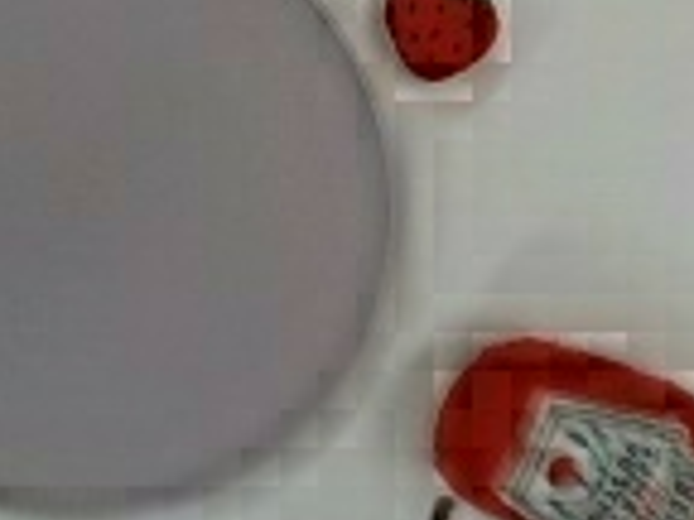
Prompt: how far apart the Ketchup @ <643, 479> and the surface at <426, 267>
In metres, please.
Response: That's roughly 0.117 m.

Prompt: What is the Euclidean distance between the surface at <31, 195> and the surface at <93, 151>? In metres, please.
Response: The distance is about 0.028 m.

Prompt: What is the distance between the camera and the surface at <426, 267>? In metres, please.
Response: It's 0.581 m away.

Prompt: What's the camera depth reading for the surface at <551, 334>? In metres, please.
Response: Roughly 0.581 m.

Prompt: Tell me the distance from the viewpoint to the surface at <93, 151>. In metres, please.
Response: Somewhere near 0.566 m.

Prompt: Report the depth value at the Ketchup @ <643, 479>. In metres, please.
Response: About 0.539 m from the camera.

